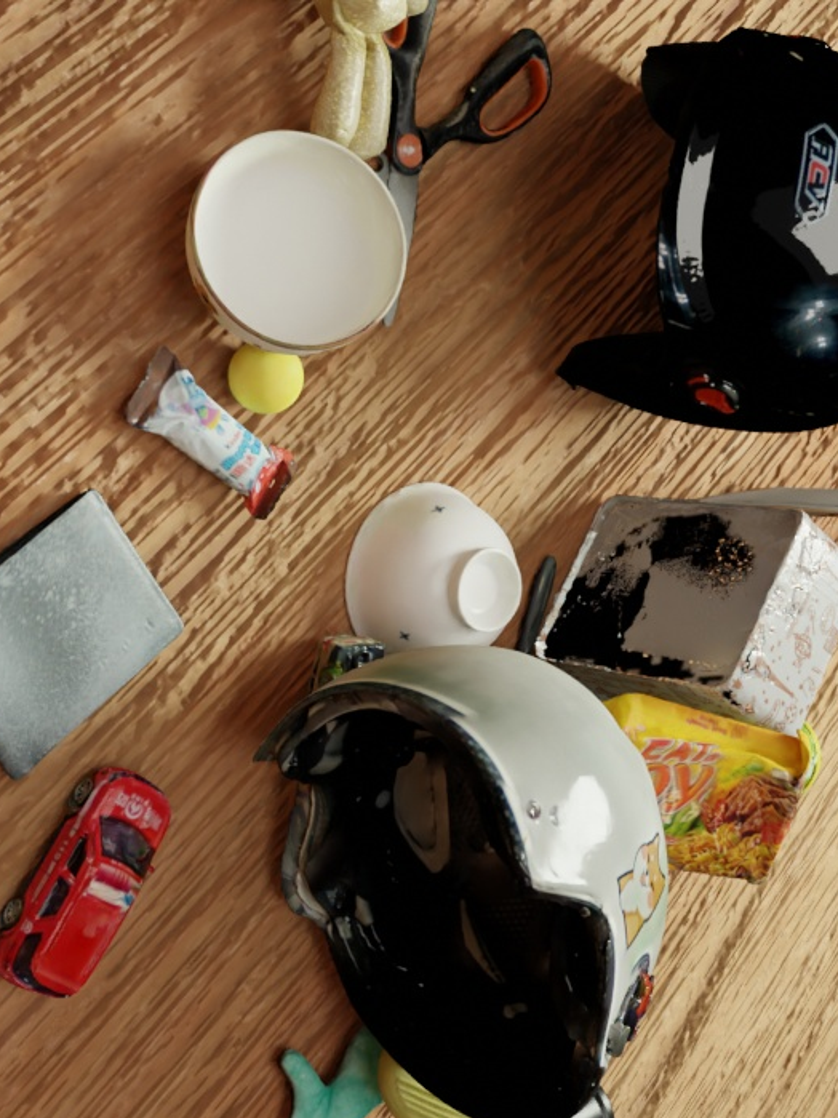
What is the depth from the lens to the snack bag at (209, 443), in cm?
77.7
